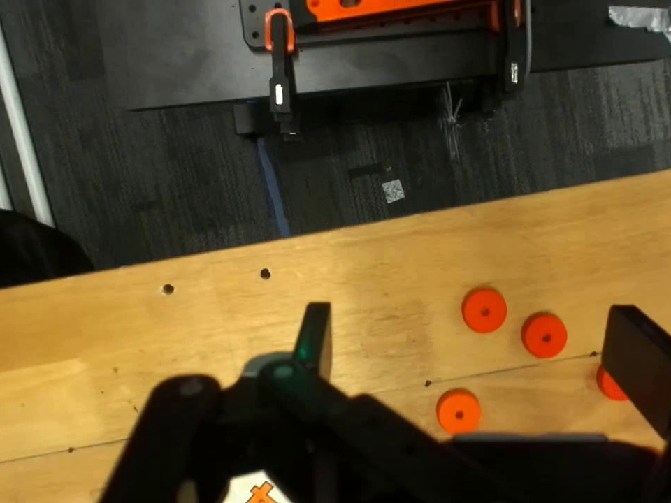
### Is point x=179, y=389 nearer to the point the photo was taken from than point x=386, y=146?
Yes.

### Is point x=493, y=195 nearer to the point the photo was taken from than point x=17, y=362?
No.

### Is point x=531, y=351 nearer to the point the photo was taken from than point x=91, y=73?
Yes.

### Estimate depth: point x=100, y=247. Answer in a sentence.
I'd estimate 4.5 feet.

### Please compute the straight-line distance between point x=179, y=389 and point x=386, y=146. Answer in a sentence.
That's roughly 4.1 feet.

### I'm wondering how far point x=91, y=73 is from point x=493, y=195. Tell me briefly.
About 3.5 feet.

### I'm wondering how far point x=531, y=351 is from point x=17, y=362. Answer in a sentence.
They're about 1.4 feet apart.

